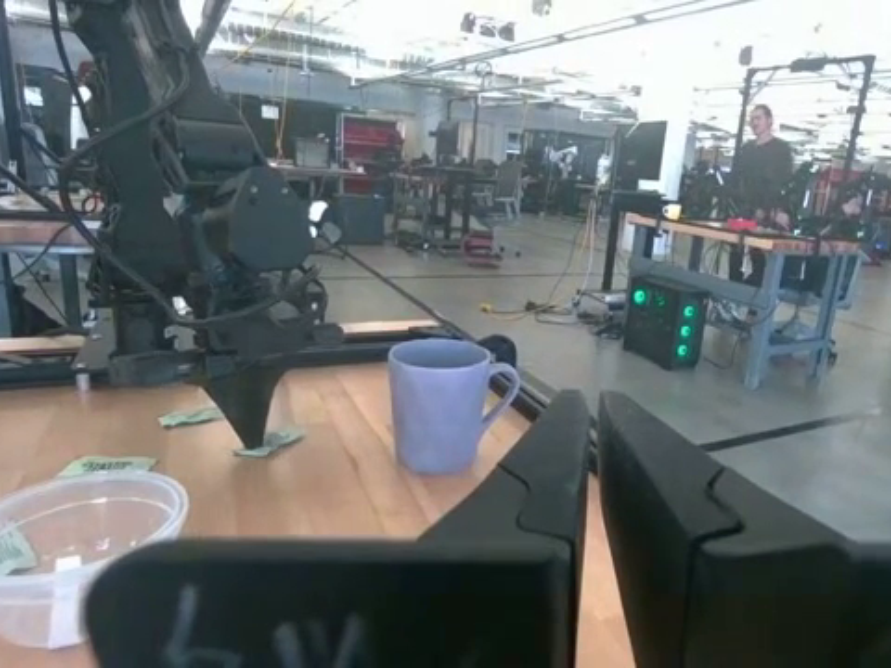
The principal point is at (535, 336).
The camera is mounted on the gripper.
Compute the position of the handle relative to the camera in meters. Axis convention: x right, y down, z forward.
(-0.032, 0.033, 0.551)
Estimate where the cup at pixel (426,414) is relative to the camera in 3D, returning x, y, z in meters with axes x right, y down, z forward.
(-0.091, 0.067, 0.502)
